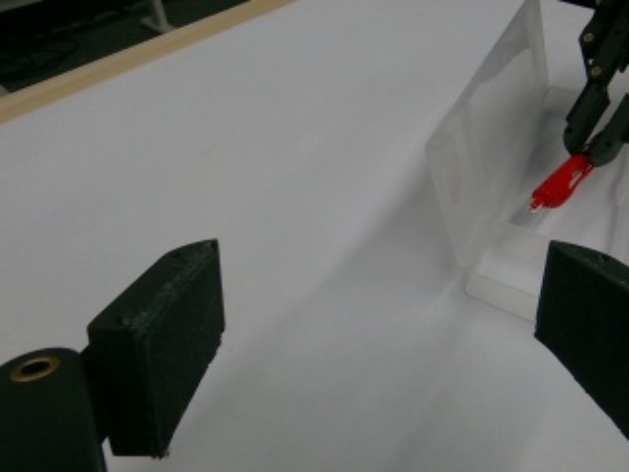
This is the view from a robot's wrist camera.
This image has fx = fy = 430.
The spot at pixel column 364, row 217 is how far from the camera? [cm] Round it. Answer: 27 cm.
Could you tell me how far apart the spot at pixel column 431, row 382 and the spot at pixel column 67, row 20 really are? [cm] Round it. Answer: 270 cm.
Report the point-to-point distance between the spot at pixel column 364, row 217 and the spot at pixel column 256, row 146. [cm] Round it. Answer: 11 cm.
